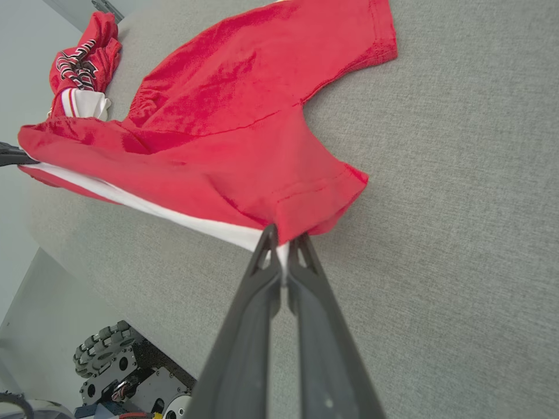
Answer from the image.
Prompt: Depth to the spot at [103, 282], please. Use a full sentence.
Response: From the lens, the spot at [103, 282] is about 33.2 cm away.

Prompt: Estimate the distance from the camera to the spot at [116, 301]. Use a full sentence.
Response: The z-distance from the camera to the spot at [116, 301] is 31.6 cm.

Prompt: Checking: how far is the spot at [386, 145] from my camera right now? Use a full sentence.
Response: From where the picture was taken, the spot at [386, 145] is about 23.2 cm away.

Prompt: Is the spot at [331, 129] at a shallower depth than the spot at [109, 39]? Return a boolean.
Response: true

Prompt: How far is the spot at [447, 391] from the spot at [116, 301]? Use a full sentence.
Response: The spot at [447, 391] and the spot at [116, 301] are 31.9 cm apart.

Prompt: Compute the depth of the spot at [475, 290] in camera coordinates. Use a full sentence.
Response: In this image, the depth of the spot at [475, 290] is roughly 18.3 cm.

